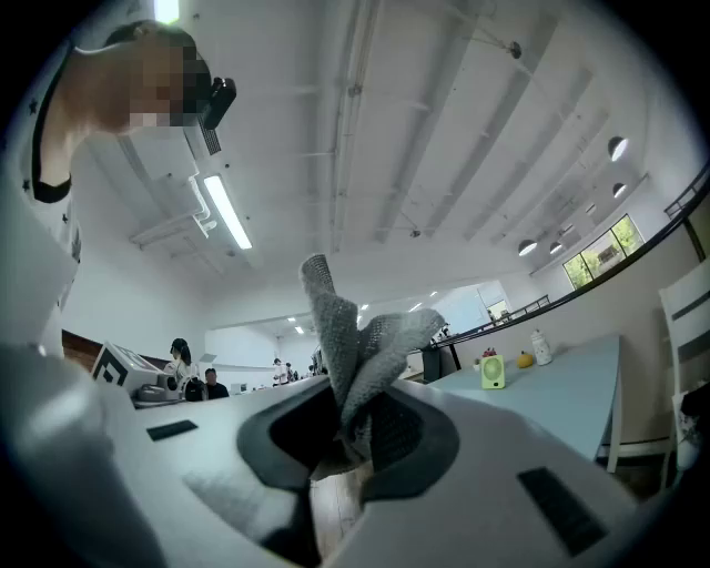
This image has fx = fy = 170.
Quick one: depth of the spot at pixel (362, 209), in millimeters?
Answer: 2948 mm
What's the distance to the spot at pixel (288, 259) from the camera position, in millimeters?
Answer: 3427 mm
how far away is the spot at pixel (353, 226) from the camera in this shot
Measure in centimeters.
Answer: 330 cm
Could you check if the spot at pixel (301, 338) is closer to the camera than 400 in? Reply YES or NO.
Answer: YES
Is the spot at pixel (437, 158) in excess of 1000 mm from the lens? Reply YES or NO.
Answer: YES
